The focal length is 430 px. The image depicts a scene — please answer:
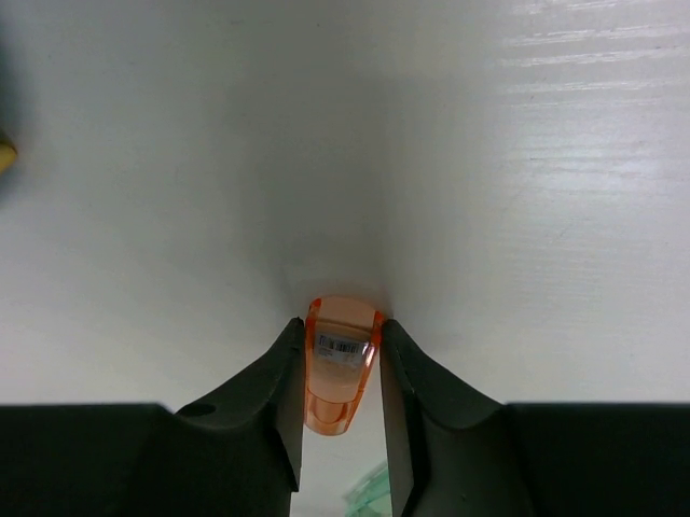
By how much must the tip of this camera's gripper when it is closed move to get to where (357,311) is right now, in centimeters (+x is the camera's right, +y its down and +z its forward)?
(0.4, -0.6, -0.8)

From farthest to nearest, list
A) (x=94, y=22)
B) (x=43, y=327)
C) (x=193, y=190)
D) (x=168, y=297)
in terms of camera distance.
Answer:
(x=43, y=327), (x=168, y=297), (x=193, y=190), (x=94, y=22)

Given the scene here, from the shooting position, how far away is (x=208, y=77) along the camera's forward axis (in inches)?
3.95

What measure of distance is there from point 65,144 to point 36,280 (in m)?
0.074

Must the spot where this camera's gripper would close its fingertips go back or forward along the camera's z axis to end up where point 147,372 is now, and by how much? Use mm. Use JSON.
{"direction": "forward", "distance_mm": 50}

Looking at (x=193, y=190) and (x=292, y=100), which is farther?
(x=193, y=190)

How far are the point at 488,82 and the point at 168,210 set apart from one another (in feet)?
0.320

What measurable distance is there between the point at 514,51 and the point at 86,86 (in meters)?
0.103

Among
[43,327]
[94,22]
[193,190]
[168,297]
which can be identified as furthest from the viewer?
[43,327]

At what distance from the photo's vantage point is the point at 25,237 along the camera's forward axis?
14.8 centimetres

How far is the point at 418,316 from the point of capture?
0.146 metres

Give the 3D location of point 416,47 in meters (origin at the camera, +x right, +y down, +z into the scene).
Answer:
(0.014, -0.046, 0.090)

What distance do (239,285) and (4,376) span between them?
6.82 inches

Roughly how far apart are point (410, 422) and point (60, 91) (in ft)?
0.383

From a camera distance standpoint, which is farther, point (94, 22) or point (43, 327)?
point (43, 327)

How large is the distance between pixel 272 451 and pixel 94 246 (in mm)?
116

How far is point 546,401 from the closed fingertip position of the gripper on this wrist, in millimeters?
90

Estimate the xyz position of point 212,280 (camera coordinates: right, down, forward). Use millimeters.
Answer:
(-49, 6, 149)

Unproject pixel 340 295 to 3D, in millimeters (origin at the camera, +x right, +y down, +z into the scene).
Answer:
(-4, 11, 144)

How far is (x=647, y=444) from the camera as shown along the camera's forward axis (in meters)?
0.032

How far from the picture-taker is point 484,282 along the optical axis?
132 mm

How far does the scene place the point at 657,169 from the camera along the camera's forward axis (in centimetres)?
10.0

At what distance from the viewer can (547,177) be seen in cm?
10.5

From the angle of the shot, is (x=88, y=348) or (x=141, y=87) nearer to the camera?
(x=141, y=87)

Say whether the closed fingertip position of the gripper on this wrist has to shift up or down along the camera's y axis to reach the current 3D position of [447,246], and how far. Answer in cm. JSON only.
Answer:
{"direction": "up", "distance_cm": 2.7}

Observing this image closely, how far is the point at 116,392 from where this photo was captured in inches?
8.61

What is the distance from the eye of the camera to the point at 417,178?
0.111m
